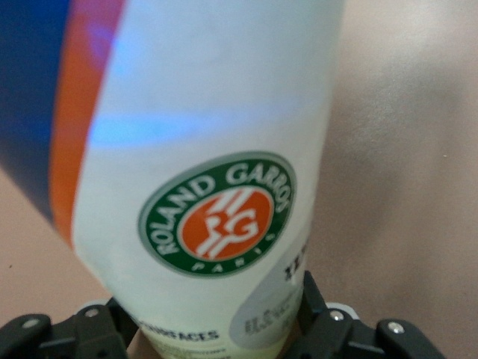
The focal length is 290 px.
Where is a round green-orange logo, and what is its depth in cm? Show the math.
Position in the image: (216, 218)
Endpoints: (148, 251), (294, 182)
Span in pixels = sqrt((294 - 148)^2 + (251 - 182)^2) = 161 px
Actual span ≈ 4.4 cm
Distance from the camera = focal length * actual span / span in pixels = 290 * 4.4 / 161 = 7.9 cm
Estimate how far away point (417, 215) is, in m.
0.19
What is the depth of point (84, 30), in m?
0.05
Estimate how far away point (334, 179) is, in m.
0.21
